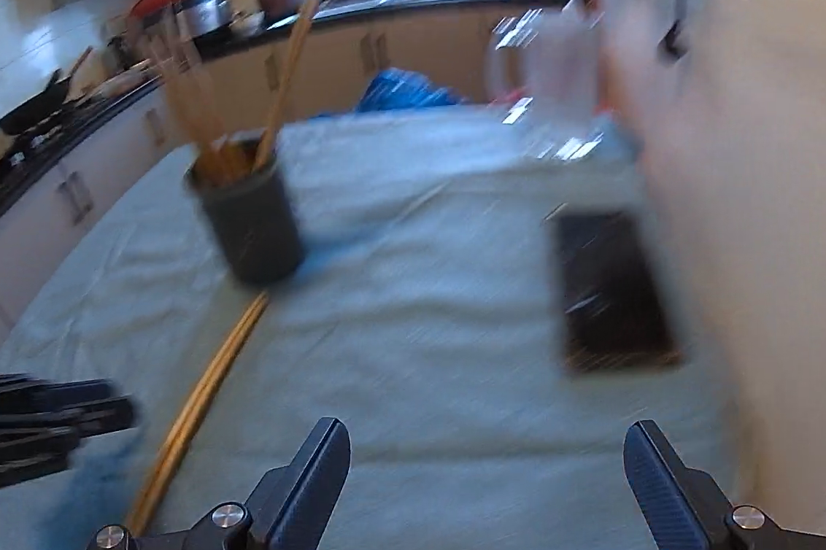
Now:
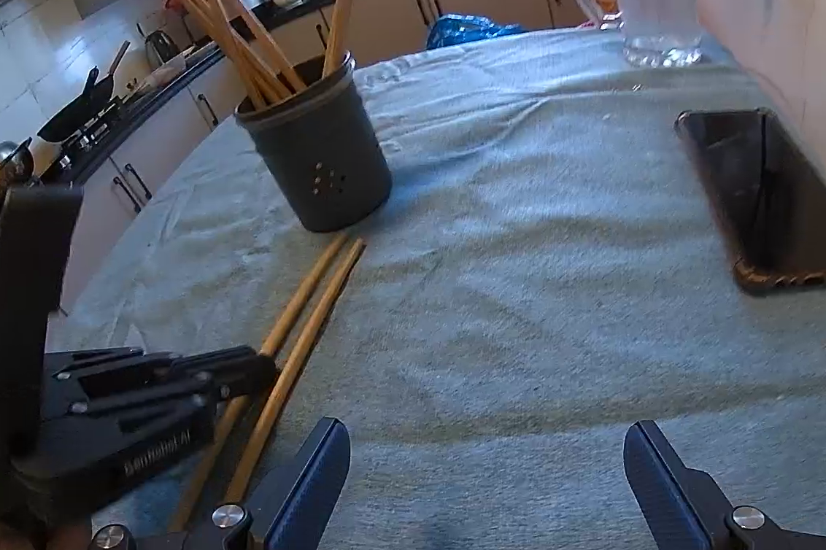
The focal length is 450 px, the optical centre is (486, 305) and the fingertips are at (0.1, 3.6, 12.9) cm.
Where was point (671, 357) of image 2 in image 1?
[496, 416]
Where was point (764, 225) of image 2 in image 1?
[595, 317]
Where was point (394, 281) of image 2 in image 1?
[299, 337]
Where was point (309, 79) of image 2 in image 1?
[242, 160]
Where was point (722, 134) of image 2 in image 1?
[578, 238]
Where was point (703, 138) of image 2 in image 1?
[565, 235]
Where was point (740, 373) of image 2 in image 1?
[548, 433]
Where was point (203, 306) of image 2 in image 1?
[145, 336]
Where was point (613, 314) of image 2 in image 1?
[460, 378]
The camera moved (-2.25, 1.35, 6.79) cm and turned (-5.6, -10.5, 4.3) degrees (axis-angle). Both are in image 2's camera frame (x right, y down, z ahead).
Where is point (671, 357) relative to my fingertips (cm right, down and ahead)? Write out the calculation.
In image 1: (496, 416)
Lens distortion: too large to triangulate
Estimated depth ≈ 17.4 cm
Right of the camera ≈ 7.7 cm
Down from the camera ≈ 2.1 cm
Offset = (right, down, depth) - fingertips = (7.7, 2.1, 17.4) - (0.1, 3.6, 12.9) = (7.6, -1.5, 4.5) cm
Between the fingers? no
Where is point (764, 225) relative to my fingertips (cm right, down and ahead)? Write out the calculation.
In image 1: (595, 317)
Lens distortion: too large to triangulate
Estimated depth ≈ 19.7 cm
Right of the camera ≈ 14.3 cm
Down from the camera ≈ -4.2 cm
Offset = (right, down, depth) - fingertips = (14.3, -4.2, 19.7) - (0.1, 3.6, 12.9) = (14.2, -7.8, 6.8) cm
Between the fingers? no
